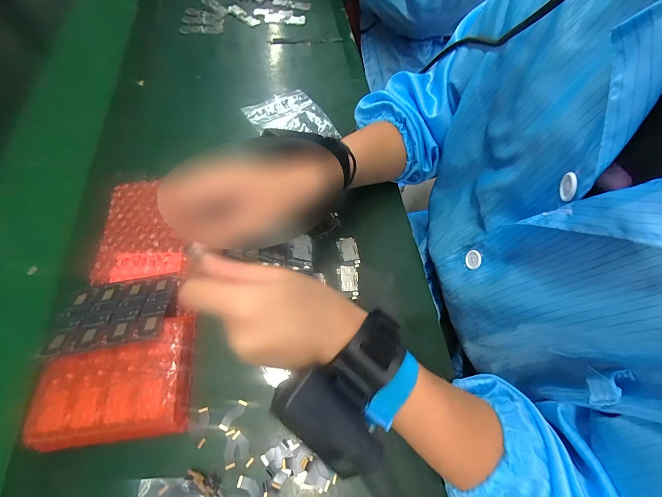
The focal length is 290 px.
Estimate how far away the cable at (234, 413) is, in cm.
25.7
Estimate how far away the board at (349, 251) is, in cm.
33.1
